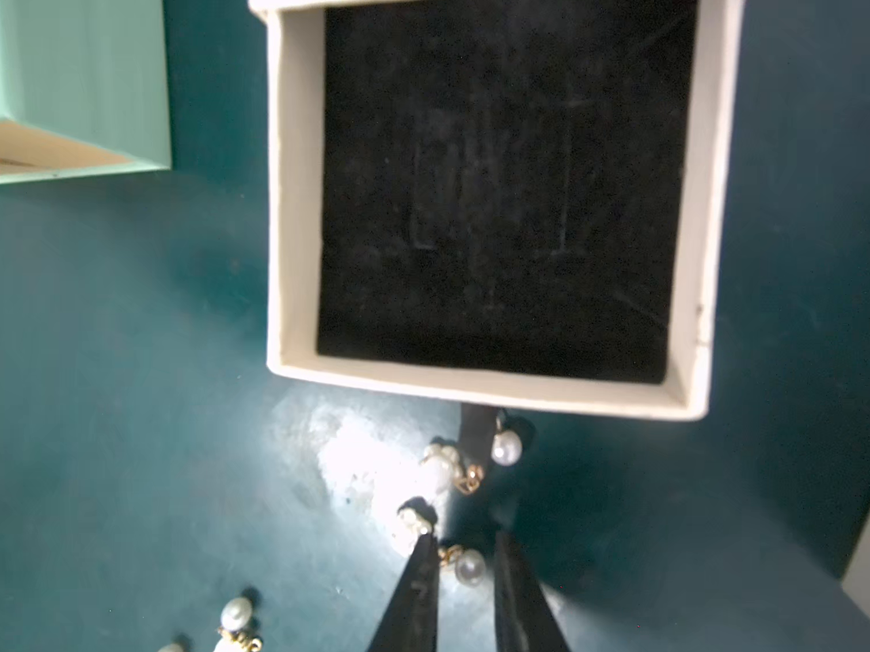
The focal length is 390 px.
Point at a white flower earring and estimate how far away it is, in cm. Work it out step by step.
Pixel: (237, 643)
Opposite edges: (219, 634), (262, 642)
Apparent span = √((262 - 219)² + (642 - 634)²) = 44 px
Real span ≈ 1.3 cm
Depth = focal length · real span / apparent span = 390 · 1.3 / 44 = 11.5 cm
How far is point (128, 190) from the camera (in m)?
0.127
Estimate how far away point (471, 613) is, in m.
0.108
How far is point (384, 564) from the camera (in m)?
0.113
